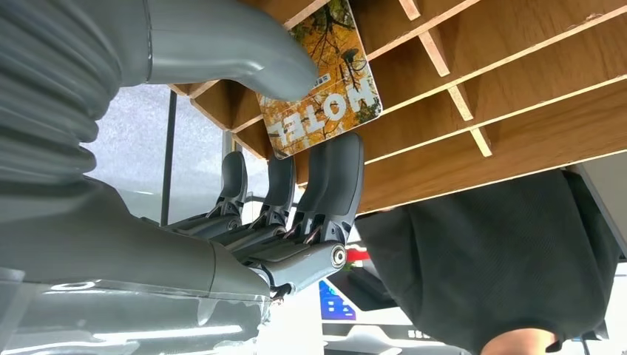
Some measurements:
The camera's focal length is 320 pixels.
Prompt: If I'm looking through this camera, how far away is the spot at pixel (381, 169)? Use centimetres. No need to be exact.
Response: Close to 18 centimetres.

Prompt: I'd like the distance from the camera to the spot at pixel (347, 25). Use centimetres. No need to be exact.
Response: Estimated at 11 centimetres.

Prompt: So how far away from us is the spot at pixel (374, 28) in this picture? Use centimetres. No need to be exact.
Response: Somewhere near 11 centimetres.

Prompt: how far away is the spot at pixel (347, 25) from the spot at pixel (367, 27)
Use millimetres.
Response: roughly 8 millimetres

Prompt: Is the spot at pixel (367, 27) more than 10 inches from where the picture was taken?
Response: No.

